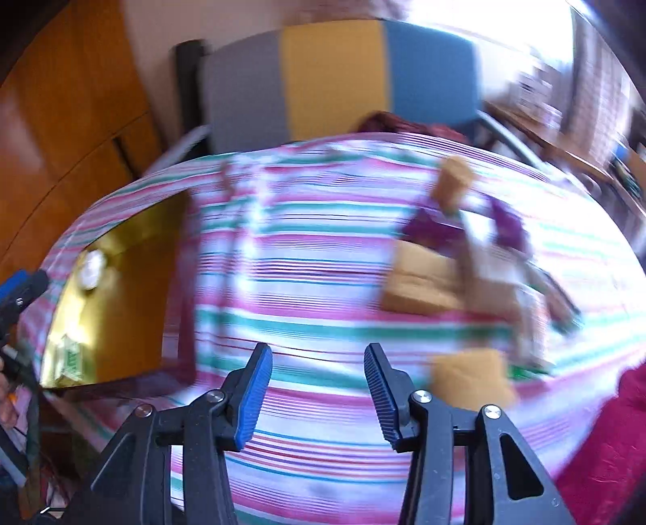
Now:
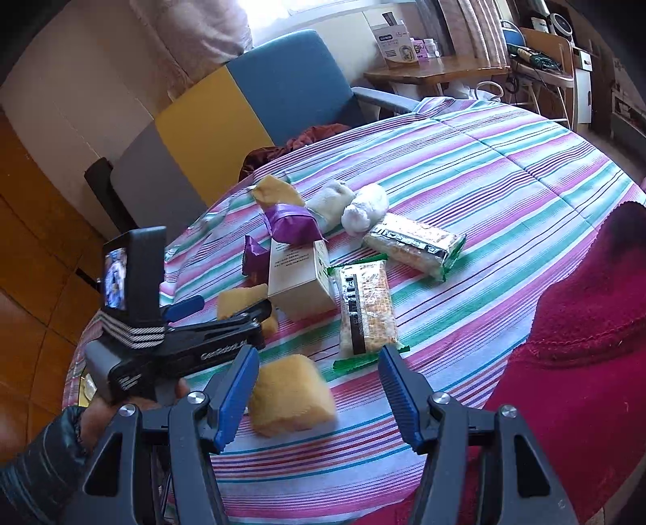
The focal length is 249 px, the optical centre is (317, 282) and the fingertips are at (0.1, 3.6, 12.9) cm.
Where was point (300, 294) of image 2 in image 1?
[499, 290]
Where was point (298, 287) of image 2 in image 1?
[507, 284]
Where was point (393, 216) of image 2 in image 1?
[540, 259]
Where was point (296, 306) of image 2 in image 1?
[486, 298]
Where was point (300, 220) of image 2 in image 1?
[517, 224]
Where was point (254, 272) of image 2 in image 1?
[424, 238]
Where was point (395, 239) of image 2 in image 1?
[549, 280]
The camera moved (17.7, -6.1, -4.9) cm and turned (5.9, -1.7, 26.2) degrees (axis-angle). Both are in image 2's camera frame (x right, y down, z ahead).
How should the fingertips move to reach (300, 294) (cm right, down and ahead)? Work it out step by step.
Match in image 1: (499, 290)
Lens distortion: too large to triangulate
Depth by eye ≈ 22.6 cm
Right of the camera = (x − centre x) × depth ÷ focal length = (300 − 317) × 22.6 ÷ 249 = -1.5 cm
Down from the camera = (y − centre y) × depth ÷ focal length = (294 − 282) × 22.6 ÷ 249 = 1.1 cm
From the fingertips = (right, down, depth) − fingertips = (-1.5, 1.1, 22.6) − (0.1, 3.6, 12.9) = (-1.6, -2.5, 9.7) cm
If I closed now, would that point be between the fingertips? no
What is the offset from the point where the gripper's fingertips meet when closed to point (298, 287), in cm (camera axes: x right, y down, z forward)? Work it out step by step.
Match in image 1: (507, 284)
Lens distortion: too large to triangulate
Depth by eye ≈ 21.9 cm
Right of the camera = (x − centre x) × depth ÷ focal length = (298 − 317) × 21.9 ÷ 249 = -1.7 cm
Down from the camera = (y − centre y) × depth ÷ focal length = (287 − 282) × 21.9 ÷ 249 = 0.4 cm
From the fingertips = (right, down, depth) − fingertips = (-1.7, 0.4, 21.9) − (0.1, 3.6, 12.9) = (-1.8, -3.2, 9.0) cm
If I closed now, would that point be between the fingertips? no
